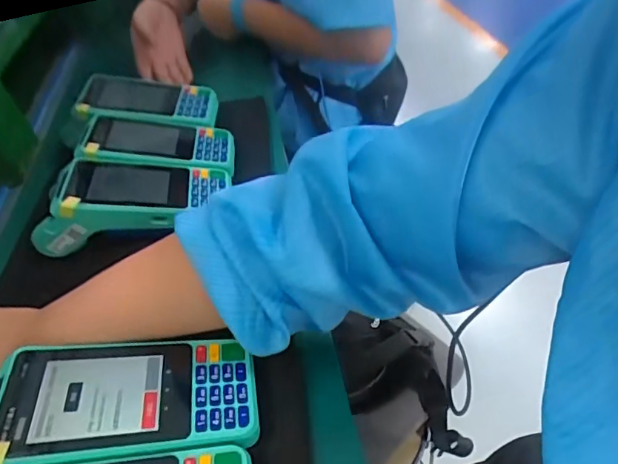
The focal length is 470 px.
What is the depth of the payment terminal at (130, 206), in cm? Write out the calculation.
Endpoints: (32, 230), (231, 178)
Actual size ≈ 19.3 cm
Apparent size = √((231 - 32)² + (230 - 178)²) = 206 px
Depth = focal length · actual size / apparent size = 470 · 19.3 / 206 = 44.0 cm
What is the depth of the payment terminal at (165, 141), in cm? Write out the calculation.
Endpoints: (83, 135), (236, 153)
Actual size ≈ 17.0 cm
Apparent size = √((236 - 83)² + (153 - 135)²) = 154 px
Depth = focal length · actual size / apparent size = 470 · 17.0 / 154 = 51.9 cm
